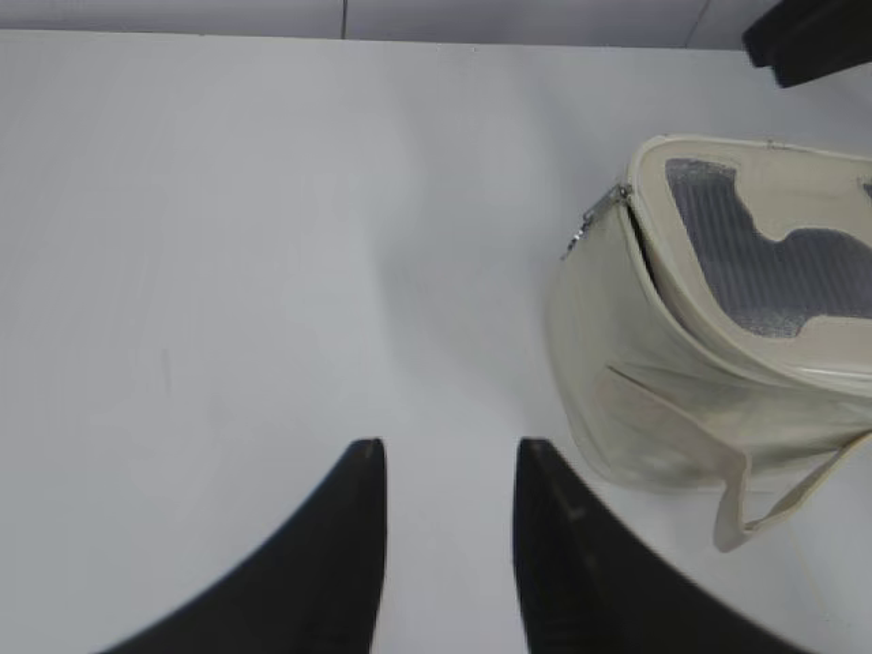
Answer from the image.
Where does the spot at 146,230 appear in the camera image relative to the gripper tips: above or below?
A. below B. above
B.
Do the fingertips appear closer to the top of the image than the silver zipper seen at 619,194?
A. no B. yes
A.
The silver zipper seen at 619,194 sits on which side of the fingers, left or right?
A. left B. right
B.
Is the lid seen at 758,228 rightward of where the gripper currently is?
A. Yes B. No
A.
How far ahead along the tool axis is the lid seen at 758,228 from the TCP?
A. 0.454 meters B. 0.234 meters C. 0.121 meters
B.
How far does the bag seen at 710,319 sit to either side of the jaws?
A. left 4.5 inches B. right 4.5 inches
B.
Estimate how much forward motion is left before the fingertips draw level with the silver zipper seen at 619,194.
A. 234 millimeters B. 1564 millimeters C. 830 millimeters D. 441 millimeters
A.
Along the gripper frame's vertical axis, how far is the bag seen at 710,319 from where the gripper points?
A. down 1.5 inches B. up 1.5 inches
A.
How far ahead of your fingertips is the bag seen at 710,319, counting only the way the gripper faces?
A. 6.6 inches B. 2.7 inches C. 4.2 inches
A.
